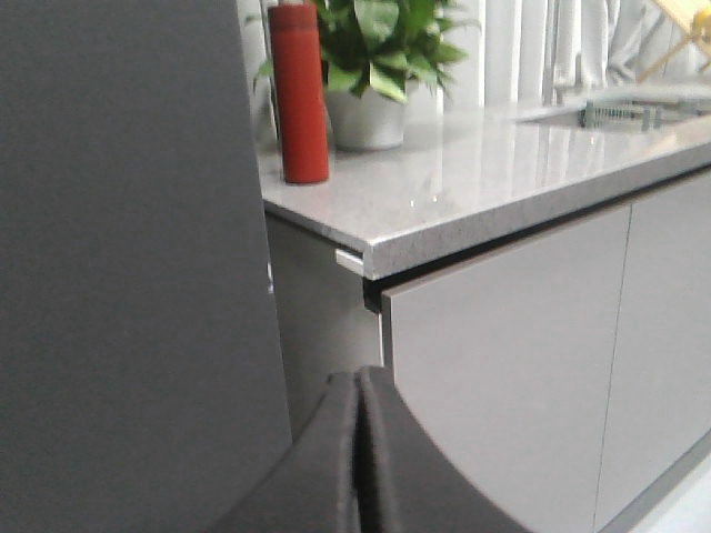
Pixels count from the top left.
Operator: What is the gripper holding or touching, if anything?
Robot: Nothing that can be seen.
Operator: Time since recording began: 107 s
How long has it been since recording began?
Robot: It has been 107 seconds since recording began.
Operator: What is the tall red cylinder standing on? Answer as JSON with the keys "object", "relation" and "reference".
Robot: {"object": "red cylinder", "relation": "on", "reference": "counter"}
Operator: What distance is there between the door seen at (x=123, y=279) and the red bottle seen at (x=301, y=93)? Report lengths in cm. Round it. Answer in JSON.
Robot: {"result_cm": 43}
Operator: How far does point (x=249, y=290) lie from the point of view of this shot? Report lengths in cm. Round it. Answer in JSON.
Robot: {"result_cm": 42}
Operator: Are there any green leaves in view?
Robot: Yes, there are.
